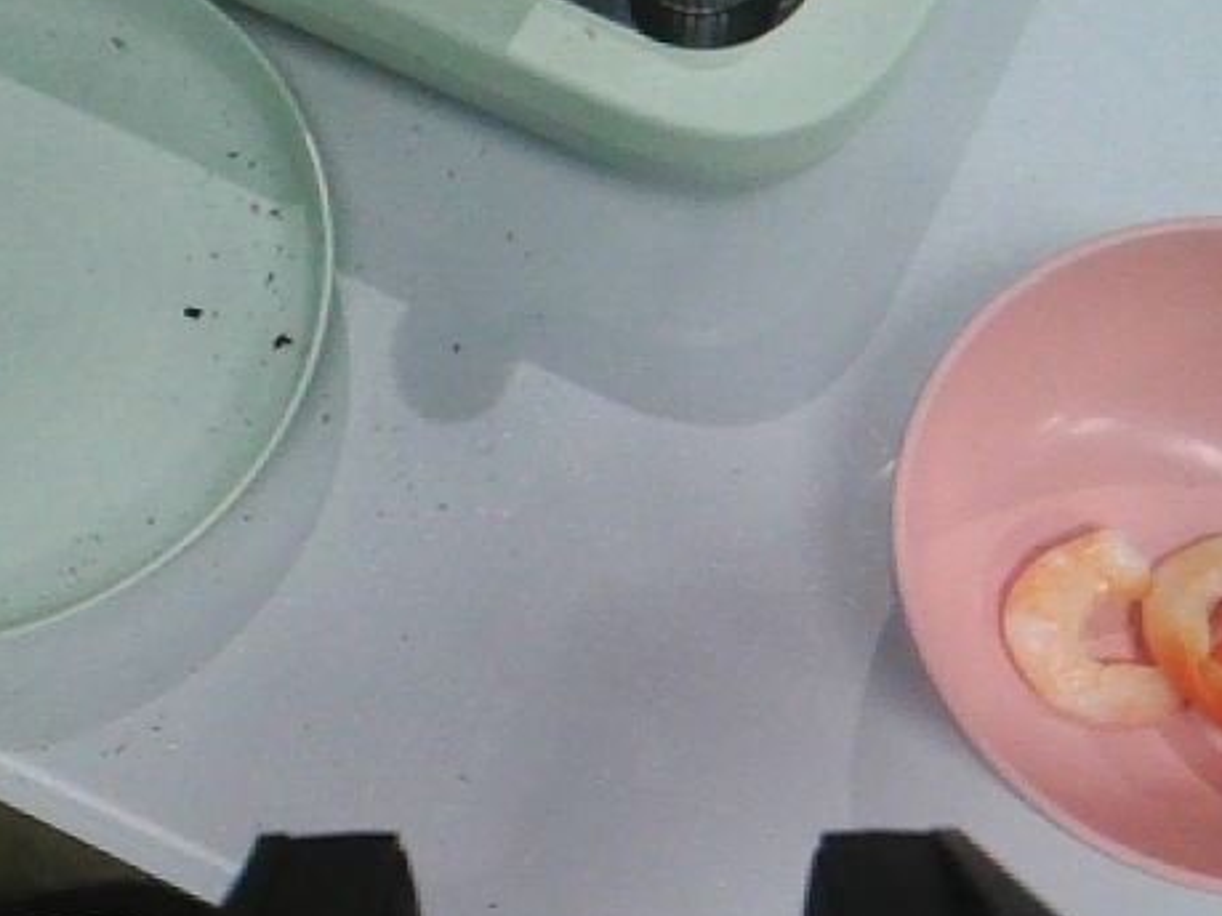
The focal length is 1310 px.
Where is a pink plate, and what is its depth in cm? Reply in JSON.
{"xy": [1194, 376], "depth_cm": 30.0}
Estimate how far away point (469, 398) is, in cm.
32.8
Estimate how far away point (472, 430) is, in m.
0.326
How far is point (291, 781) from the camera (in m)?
0.307
